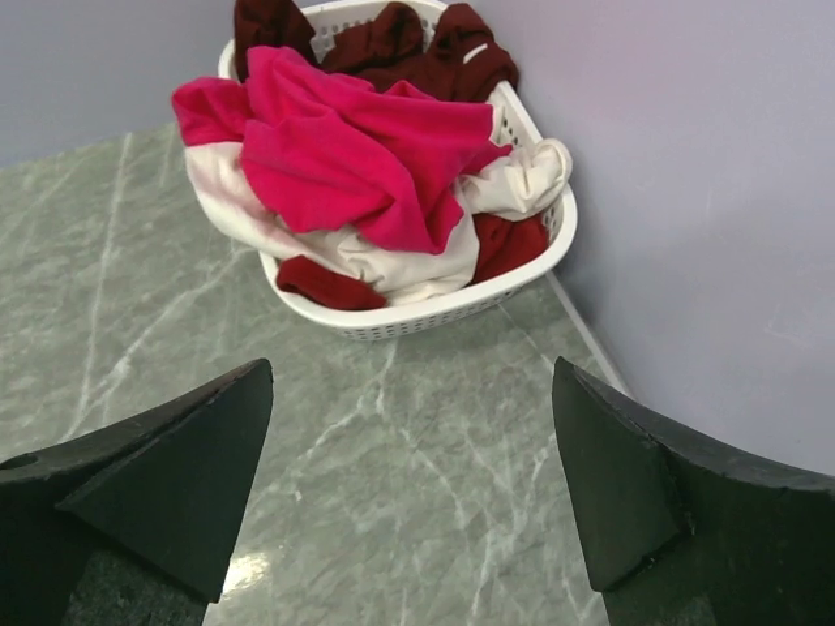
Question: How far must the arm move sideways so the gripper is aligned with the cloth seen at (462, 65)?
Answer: right by 3.4 centimeters

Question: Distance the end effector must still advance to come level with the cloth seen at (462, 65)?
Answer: about 39.5 centimeters

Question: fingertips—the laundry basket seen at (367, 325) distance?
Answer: about 20.0 centimeters

